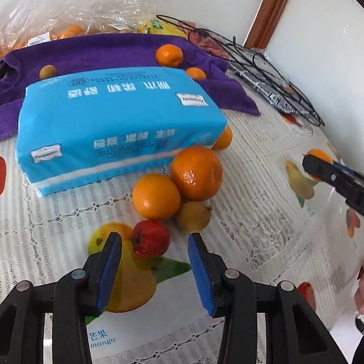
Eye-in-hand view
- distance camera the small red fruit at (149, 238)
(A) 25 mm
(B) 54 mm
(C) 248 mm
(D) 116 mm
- D
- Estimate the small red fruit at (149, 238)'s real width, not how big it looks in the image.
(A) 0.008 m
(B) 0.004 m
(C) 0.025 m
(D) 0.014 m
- C
